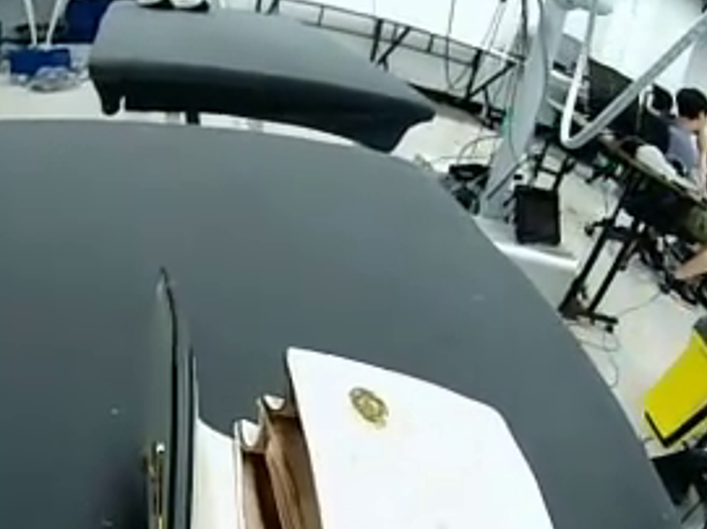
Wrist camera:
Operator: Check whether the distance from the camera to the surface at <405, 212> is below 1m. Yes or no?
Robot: Yes.
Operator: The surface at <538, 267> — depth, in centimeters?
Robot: 185.3cm.
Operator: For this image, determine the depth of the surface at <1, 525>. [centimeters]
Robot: 17.5cm.
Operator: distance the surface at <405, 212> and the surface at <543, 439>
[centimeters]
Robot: 30.0cm.
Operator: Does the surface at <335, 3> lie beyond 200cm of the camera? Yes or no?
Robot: Yes.
